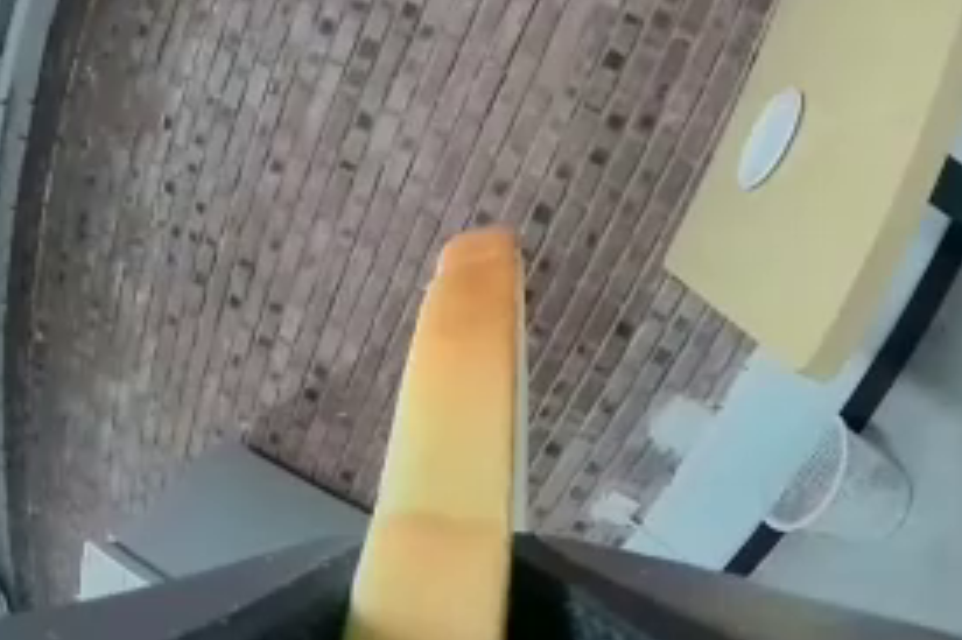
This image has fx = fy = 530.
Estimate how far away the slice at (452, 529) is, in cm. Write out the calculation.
Real size ≈ 2.7 cm
Opposite edges: (371, 521), (513, 536)
Size in pixels = sqrt((513 - 371)^2 + (536 - 521)^2) = 143 px
Depth = focal length * real size / size in pixels = 530 * 2.7 / 143 = 10.0 cm
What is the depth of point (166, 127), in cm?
136.9
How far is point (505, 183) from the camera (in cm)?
123.3
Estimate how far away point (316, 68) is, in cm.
124.8
